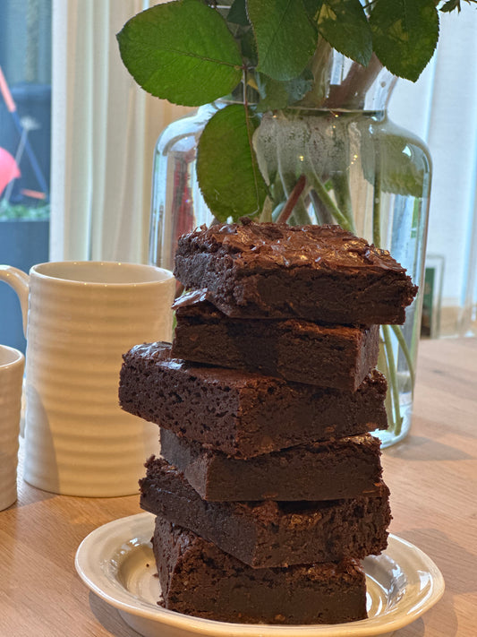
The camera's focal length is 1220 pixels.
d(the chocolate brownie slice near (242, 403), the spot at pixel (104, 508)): 0.11m.
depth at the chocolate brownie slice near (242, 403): 0.39m.
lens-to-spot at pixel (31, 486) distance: 0.49m.
